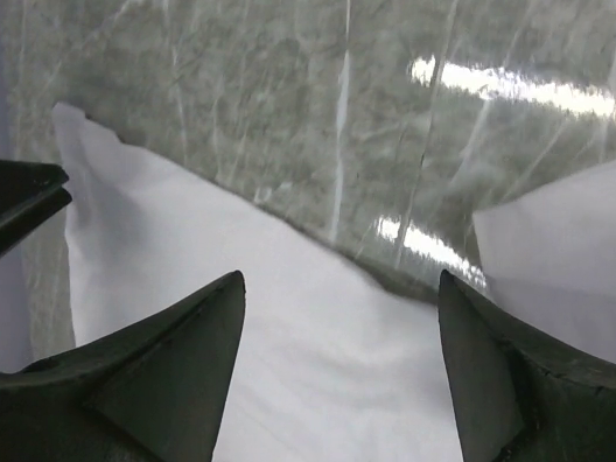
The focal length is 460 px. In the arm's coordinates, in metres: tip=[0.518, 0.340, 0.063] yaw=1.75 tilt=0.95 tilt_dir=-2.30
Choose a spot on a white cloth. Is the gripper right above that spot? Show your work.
White cloth: pixel (337, 421)
Spot straight below the gripper: (409, 260)
Gap right in the picture ≈ -0.042 m
Gap up in the picture ≈ -0.089 m
Picture right, in the arm's axes = (cos(yaw), sin(yaw)) = (cos(1.75), sin(1.75)) = (-0.178, 0.984)
Picture up, in the arm's axes = (-sin(yaw), cos(yaw)) = (-0.984, -0.178)
Move = gap right × picture right + gap up × picture up = -0.042 × (-0.178, 0.984) + (-0.089) × (-0.984, -0.178) = (0.095, -0.025) m
Target = tip + move = (0.518, 0.340) + (0.095, -0.025) = (0.613, 0.315) m
Distance to move = √(0.095² + (-0.025)²) = 0.098 m
Lined up (within 0.02 m)? 0.098 ≥ 0.02, so no
